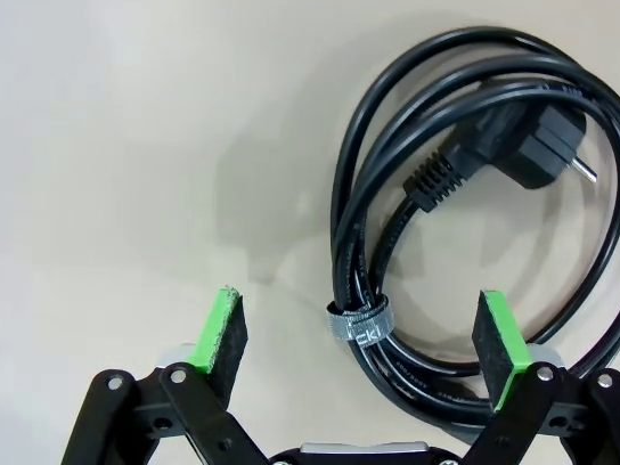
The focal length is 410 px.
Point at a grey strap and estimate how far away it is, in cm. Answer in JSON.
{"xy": [359, 324], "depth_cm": 14.5}
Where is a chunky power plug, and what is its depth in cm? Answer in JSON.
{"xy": [524, 146], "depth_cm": 12.8}
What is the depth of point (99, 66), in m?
0.140
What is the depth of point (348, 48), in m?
0.145
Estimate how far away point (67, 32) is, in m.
0.135
